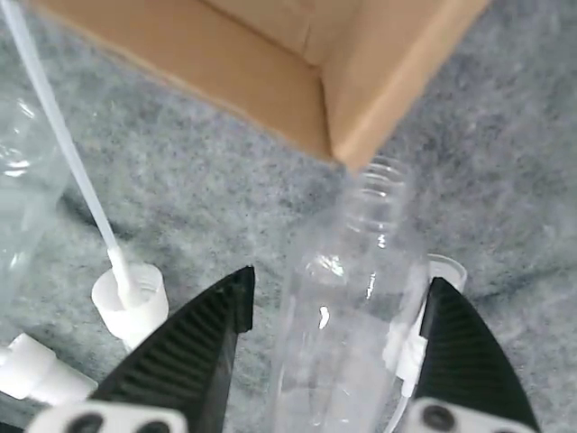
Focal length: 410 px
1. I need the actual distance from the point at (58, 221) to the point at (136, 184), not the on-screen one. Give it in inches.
1.4in.
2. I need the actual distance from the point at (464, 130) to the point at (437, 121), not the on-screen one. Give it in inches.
0.3in.
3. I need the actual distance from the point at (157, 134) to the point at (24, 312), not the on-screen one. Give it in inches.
4.2in.
